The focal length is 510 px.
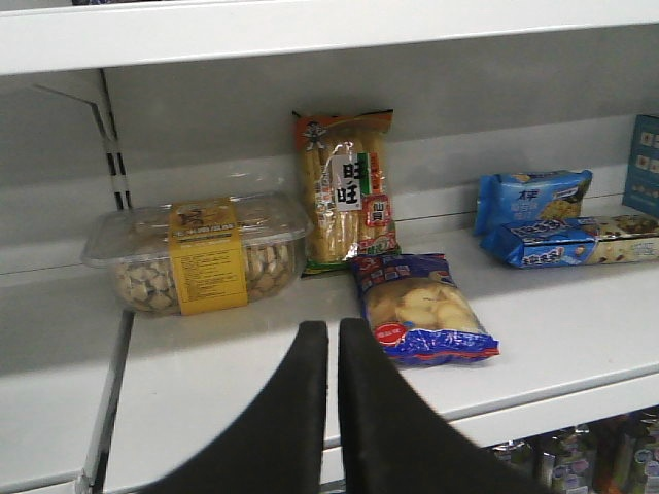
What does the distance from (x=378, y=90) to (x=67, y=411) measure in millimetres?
490

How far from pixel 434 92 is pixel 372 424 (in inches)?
25.58

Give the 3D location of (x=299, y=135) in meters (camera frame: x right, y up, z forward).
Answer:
(-0.038, 0.118, 0.630)

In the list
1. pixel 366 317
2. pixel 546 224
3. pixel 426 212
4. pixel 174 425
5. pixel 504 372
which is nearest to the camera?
pixel 174 425

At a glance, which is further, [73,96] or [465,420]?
[73,96]

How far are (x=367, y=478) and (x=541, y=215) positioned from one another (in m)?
0.682

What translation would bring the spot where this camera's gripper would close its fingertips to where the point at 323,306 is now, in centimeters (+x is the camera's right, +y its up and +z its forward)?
(-0.7, -5.4, 44.5)

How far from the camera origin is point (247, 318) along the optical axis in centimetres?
54.4

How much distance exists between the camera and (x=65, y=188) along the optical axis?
2.014ft

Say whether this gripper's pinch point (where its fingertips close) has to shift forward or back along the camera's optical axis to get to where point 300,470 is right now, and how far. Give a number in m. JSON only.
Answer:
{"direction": "back", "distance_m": 0.058}

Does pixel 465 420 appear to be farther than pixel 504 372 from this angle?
No

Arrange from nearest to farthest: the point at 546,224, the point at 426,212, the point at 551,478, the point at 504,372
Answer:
the point at 504,372
the point at 551,478
the point at 546,224
the point at 426,212

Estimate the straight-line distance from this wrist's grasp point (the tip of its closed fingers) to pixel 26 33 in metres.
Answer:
0.238

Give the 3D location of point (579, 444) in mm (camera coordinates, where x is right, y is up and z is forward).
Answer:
(274, -236, 569)

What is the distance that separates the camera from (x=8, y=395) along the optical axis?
44.9 cm

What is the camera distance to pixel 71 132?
0.592 metres

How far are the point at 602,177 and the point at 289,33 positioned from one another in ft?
2.234

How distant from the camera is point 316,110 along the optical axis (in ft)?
2.129

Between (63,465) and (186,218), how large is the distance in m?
0.278

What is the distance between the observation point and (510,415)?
1.357 feet

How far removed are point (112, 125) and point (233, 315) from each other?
0.267m

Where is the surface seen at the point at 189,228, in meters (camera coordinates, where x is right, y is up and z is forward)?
(-0.150, 0.002, 0.546)

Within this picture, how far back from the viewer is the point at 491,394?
424 millimetres

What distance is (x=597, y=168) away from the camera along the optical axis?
0.787m

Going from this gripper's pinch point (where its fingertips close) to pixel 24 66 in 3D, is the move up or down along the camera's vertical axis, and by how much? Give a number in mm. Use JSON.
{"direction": "up", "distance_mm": 111}

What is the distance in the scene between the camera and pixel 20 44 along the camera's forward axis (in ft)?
0.831

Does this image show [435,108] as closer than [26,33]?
No
